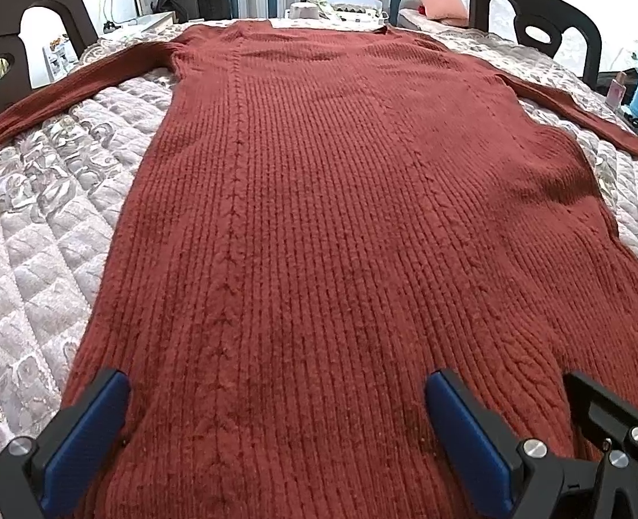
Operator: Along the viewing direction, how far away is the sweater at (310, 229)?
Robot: The sweater at (310, 229) is at a depth of 15.8 centimetres.
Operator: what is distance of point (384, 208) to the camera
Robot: In camera coordinates, point (384, 208) has a depth of 17.0 centimetres.
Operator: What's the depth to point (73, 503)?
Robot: In camera coordinates, point (73, 503) has a depth of 5.4 centimetres.
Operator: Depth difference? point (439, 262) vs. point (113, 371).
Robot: With point (113, 371) set to zero depth, point (439, 262) sits at 5.6 centimetres.
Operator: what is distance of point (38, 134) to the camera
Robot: The distance from the camera to point (38, 134) is 23.5 centimetres.
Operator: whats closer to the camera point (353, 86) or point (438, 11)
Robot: Between point (353, 86) and point (438, 11), the one more in the foreground is point (353, 86).
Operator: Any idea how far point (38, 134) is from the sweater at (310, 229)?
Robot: The Euclidean distance from point (38, 134) to the sweater at (310, 229) measures 28.3 centimetres.
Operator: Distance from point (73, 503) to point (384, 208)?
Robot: Measured point to point, point (384, 208) and point (73, 503) are 16.9 centimetres apart.
